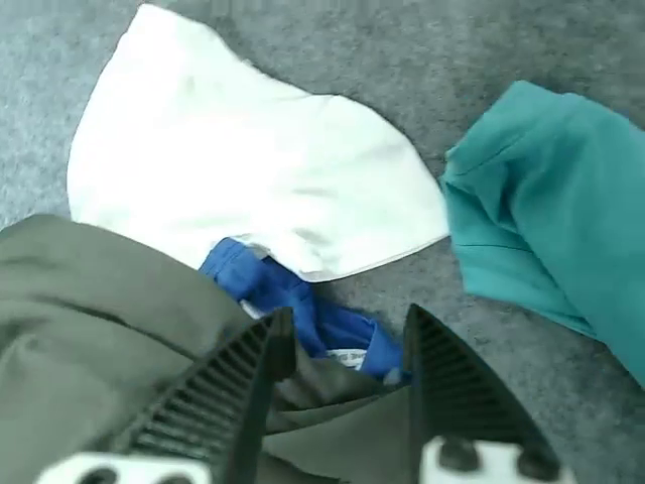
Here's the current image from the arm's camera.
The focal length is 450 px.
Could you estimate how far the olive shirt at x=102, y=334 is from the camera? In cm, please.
It's about 19.6 centimetres away.
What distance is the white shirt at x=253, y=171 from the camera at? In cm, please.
I'd estimate 25.1 centimetres.
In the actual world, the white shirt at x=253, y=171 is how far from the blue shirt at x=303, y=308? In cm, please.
I get 8.0 centimetres.
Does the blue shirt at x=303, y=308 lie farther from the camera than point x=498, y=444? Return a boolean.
true
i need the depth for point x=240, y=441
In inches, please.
Maybe 3.3 inches.
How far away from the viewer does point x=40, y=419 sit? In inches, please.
The camera is 6.9 inches from point x=40, y=419.
